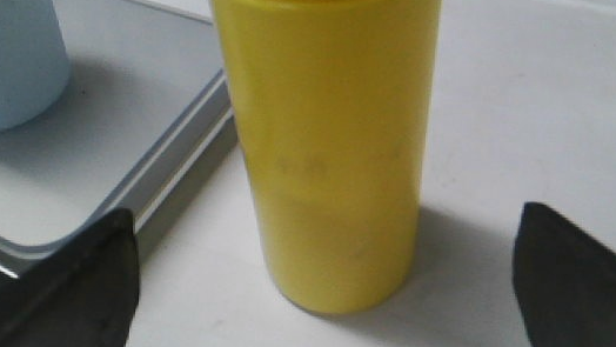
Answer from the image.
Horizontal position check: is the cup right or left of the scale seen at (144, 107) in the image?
left
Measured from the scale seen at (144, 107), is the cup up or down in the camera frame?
up
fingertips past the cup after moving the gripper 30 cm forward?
yes
